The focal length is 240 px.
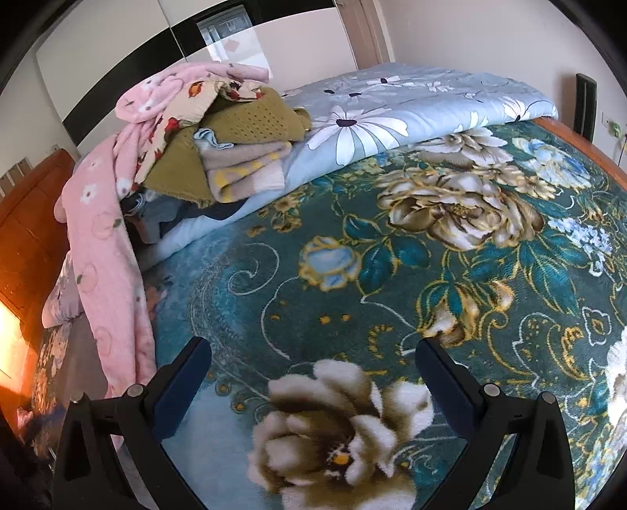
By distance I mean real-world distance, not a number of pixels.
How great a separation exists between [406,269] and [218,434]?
254 millimetres

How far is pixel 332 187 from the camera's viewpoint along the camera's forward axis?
364 mm

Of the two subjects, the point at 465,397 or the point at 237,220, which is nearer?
the point at 465,397

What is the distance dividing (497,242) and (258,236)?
0.319m

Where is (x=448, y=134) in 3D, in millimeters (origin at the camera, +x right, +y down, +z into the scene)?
(275, -274, 373)

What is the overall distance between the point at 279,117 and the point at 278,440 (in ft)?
1.369

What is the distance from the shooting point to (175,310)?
12.33 inches

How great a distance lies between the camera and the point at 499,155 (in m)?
0.300

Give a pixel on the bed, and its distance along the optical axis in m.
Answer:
(392, 274), 0.234 m

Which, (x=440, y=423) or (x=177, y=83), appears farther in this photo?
(x=177, y=83)

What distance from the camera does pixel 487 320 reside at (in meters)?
0.169

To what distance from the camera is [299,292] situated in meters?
0.261

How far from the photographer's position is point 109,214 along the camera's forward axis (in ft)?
0.863

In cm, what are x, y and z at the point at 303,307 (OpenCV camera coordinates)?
(-1.0, 4.0, 24.7)

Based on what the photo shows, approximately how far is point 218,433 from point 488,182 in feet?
1.539

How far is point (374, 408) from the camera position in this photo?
0.536 feet

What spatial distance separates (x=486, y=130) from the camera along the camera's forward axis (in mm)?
359

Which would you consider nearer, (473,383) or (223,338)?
(473,383)
